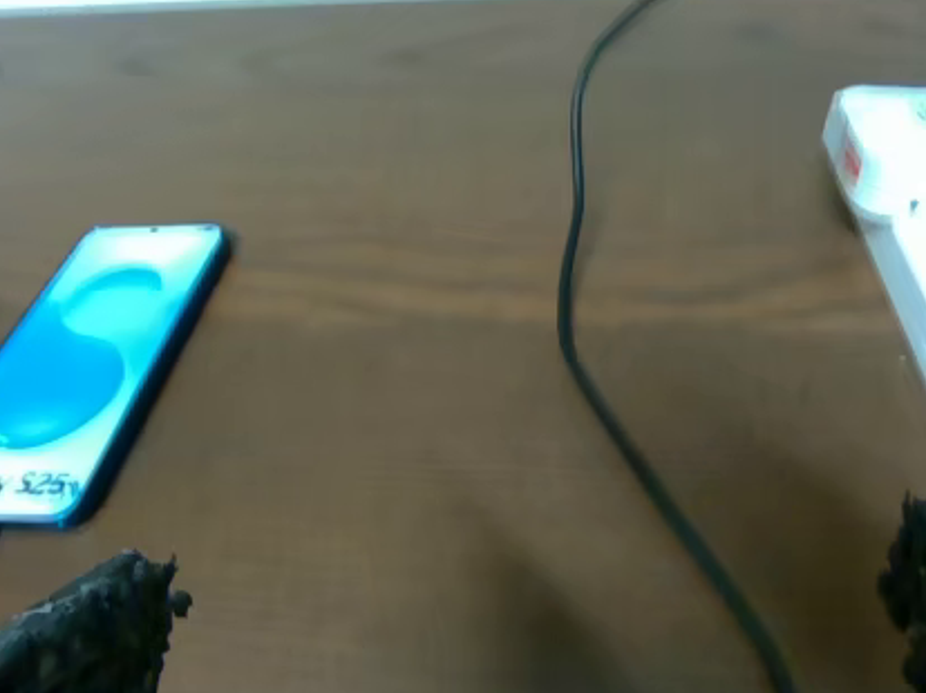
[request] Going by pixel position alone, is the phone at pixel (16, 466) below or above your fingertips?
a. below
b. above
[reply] b
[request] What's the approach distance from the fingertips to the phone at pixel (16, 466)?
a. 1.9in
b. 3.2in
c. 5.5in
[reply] c
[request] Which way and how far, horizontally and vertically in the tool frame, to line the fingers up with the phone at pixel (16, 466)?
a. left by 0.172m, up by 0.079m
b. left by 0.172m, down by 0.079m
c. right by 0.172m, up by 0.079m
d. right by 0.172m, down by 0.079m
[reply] b
